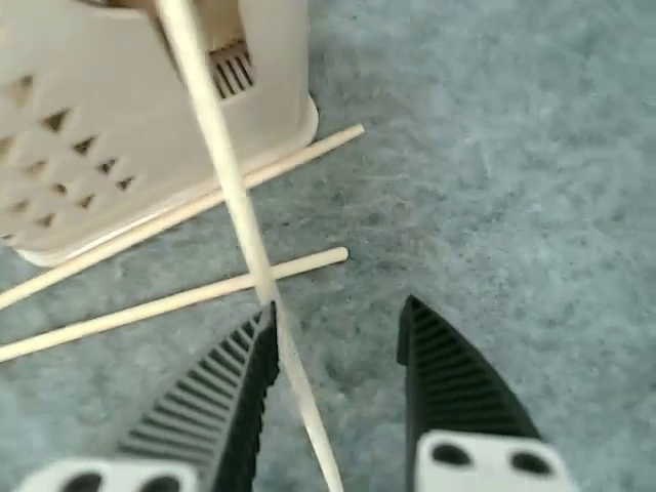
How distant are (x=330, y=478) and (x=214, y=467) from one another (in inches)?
3.97

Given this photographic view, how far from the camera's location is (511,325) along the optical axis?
168 millimetres

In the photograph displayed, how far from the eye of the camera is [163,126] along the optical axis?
15.8 cm

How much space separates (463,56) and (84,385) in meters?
0.193

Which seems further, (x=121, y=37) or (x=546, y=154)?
(x=546, y=154)

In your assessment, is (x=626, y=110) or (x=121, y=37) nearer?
(x=121, y=37)

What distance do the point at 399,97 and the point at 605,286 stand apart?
0.104 m

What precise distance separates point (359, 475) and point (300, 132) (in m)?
0.128

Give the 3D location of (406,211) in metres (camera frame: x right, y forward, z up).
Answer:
(0.030, 0.176, 0.015)

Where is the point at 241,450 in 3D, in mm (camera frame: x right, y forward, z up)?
(-17, 91, -39)

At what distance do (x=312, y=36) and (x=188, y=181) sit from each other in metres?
0.077

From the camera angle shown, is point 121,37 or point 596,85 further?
point 596,85

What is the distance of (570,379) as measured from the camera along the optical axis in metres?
0.164

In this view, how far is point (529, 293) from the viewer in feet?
0.556

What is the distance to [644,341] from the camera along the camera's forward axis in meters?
0.165

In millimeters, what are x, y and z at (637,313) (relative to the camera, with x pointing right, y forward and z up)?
(111, 167, -23)

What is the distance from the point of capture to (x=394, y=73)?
0.605 ft

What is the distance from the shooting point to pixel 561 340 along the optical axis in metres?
0.167

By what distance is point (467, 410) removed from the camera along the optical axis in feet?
0.282

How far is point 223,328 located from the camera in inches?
6.78

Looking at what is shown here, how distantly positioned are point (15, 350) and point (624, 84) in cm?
25.5
